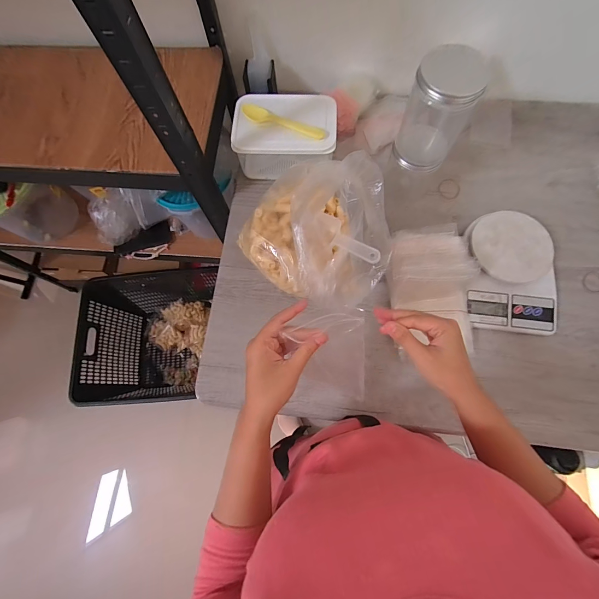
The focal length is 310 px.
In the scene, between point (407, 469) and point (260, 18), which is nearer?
point (407, 469)

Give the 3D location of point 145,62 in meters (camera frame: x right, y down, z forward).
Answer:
(-0.186, -0.286, 0.374)

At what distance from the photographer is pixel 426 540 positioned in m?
0.212

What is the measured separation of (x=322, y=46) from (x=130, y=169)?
17.79 inches

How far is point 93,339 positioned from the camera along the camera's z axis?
112.9 centimetres

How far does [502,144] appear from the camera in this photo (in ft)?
2.088

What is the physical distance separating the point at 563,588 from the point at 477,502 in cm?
5.9

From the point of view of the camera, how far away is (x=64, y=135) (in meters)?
0.607

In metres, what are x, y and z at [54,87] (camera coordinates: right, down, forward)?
(-0.506, -0.438, 0.643)

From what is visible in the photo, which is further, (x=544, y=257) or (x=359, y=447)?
(x=544, y=257)

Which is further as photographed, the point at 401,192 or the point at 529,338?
the point at 401,192

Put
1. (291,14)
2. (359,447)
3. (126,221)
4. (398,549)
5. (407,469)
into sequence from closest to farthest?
(398,549)
(407,469)
(359,447)
(291,14)
(126,221)

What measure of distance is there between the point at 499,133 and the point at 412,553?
761 millimetres

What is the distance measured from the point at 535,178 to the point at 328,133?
42.2 centimetres

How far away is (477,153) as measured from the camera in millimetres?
639

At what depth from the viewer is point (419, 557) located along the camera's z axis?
7.99 inches

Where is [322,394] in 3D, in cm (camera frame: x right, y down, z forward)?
(3.9, 15.9, 51.9)

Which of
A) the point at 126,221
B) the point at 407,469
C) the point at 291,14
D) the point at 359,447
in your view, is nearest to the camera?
the point at 407,469

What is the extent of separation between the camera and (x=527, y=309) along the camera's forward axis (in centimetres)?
53.3

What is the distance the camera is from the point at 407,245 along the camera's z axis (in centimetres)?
51.1

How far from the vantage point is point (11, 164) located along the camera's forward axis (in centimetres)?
58.9

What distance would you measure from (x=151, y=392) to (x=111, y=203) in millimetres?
838

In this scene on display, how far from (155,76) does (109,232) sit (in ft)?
2.066
